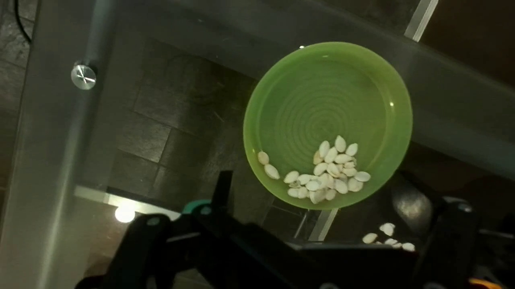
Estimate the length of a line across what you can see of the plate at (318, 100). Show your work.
Real size ~ 18.9 cm
Edges: (279, 198), (376, 53)
Size in pixels = sqrt((376 - 279)**2 + (198 - 53)**2) = 174 px
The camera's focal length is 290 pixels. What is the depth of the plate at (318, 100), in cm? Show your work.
Depth = focal length * real size / size in pixels = 290 * 18.9 / 174 = 31.5 cm
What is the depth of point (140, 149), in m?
0.34
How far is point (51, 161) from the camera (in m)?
0.34
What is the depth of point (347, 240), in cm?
39.7
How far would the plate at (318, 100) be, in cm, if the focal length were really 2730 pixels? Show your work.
Depth = focal length * real size / size in pixels = 2730 * 18.9 / 174 = 296.5 cm
